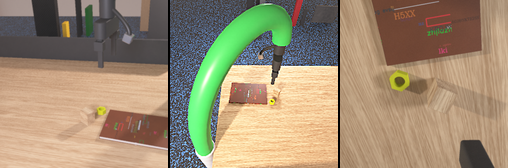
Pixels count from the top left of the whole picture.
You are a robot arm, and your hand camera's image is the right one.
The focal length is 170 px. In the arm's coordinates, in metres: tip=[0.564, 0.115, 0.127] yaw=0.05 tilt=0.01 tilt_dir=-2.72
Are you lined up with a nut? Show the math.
Nut: at (398, 85)
Going straight down, the gripper lands at: (403, 63)
Gap right in the picture ~ -0.010 m
Gap up in the picture ~ -0.041 m
Picture right, in the arm's axes = (cos(yaw), sin(yaw)) = (cos(0.05), sin(0.05)) = (0.999, 0.050)
Picture up, in the arm's axes = (-sin(yaw), cos(yaw)) = (-0.050, 0.999)
Move = gap right * picture right + gap up * picture up = -0.010 * (0.999, 0.050) + (-0.041) * (-0.050, 0.999) = (-0.008, -0.041) m
New position = tip + move = (0.564, 0.115) + (-0.008, -0.041) = (0.556, 0.074) m
Distance to move = sqrt((-0.008)**2 + (-0.041)**2) = 0.042 m
Lined up (within 0.02 m)? 0.042 >= 0.02, so no
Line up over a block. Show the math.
Block: at (441, 96)
Going straight down, the gripper lands at: (403, 63)
Gap right in the picture ~ 0.063 m
Gap up in the picture ~ -0.043 m
Picture right, in the arm's axes = (cos(yaw), sin(yaw)) = (cos(0.05), sin(0.05)) = (0.999, 0.050)
Picture up, in the arm's axes = (-sin(yaw), cos(yaw)) = (-0.050, 0.999)
Move = gap right * picture right + gap up * picture up = 0.063 * (0.999, 0.050) + (-0.043) * (-0.050, 0.999) = (0.065, -0.040) m
New position = tip + move = (0.564, 0.115) + (0.065, -0.040) = (0.629, 0.075) m
Distance to move = sqrt(0.065**2 + (-0.040)**2) = 0.076 m
Lined up to begin with (within 0.02 m)? 0.076 >= 0.02, so no
